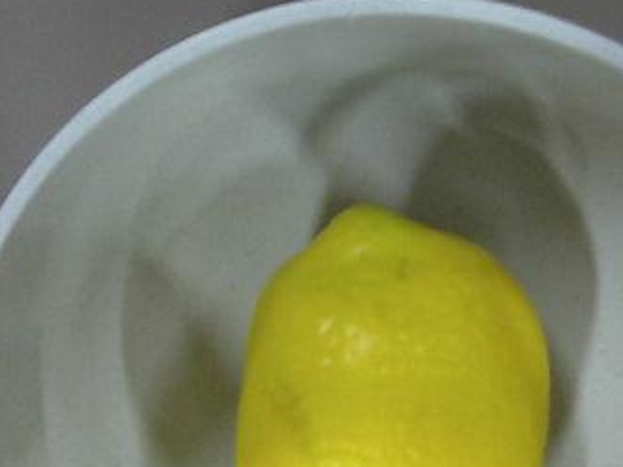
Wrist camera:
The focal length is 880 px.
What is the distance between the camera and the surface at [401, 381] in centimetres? approx. 15.5 cm
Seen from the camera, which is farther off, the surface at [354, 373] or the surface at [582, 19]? the surface at [582, 19]
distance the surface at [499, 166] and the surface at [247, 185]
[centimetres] approx. 6.0 cm
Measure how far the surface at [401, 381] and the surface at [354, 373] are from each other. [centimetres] approx. 0.8 cm
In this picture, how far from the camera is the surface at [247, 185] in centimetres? approx. 21.1 cm
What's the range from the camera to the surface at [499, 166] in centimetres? approx. 19.9 cm
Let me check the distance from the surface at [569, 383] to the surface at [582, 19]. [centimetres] approx. 8.5 cm
